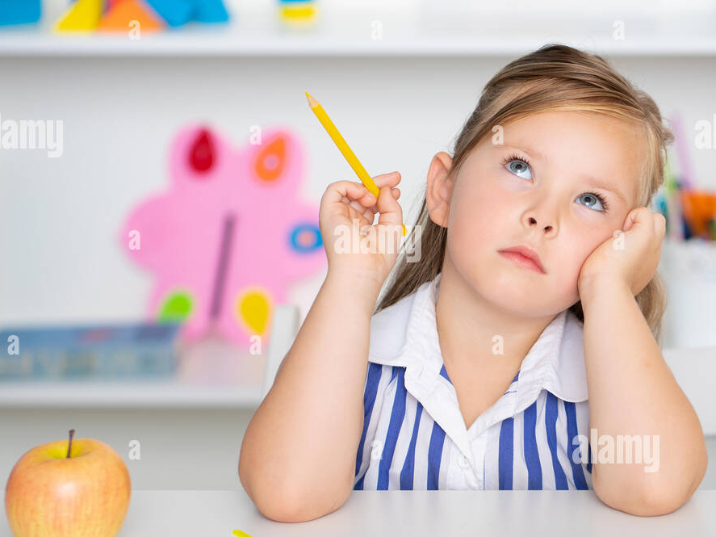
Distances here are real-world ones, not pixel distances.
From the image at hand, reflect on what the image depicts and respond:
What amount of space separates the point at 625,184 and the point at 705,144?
0.93 meters

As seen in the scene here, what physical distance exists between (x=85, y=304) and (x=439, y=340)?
99 cm

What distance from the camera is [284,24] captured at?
5.39 feet

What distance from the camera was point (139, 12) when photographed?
1603 millimetres

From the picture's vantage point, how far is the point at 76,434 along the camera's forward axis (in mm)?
1908

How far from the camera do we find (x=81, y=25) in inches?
62.9

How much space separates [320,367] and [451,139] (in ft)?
3.26

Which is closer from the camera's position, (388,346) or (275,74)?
(388,346)

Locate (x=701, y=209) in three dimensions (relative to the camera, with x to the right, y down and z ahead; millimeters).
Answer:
(575, -99, 1663)

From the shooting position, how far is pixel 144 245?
1812mm

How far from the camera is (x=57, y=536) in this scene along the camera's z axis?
689 mm

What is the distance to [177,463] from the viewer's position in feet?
6.19

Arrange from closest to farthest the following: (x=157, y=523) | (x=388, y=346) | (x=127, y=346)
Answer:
(x=157, y=523) → (x=388, y=346) → (x=127, y=346)

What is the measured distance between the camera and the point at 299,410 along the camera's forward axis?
2.74 feet

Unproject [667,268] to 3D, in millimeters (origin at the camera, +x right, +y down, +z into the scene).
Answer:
(506, 0, 1623)

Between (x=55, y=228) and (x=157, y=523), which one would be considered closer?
(x=157, y=523)

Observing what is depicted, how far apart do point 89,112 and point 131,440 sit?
0.61 meters

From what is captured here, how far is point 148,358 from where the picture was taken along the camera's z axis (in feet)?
5.30

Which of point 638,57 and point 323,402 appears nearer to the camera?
point 323,402

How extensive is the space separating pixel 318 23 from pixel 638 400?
3.30ft

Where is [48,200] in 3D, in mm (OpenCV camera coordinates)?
(-557, -122, 1812)

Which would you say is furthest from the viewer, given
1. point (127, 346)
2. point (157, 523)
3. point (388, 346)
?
point (127, 346)

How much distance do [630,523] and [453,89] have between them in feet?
3.73
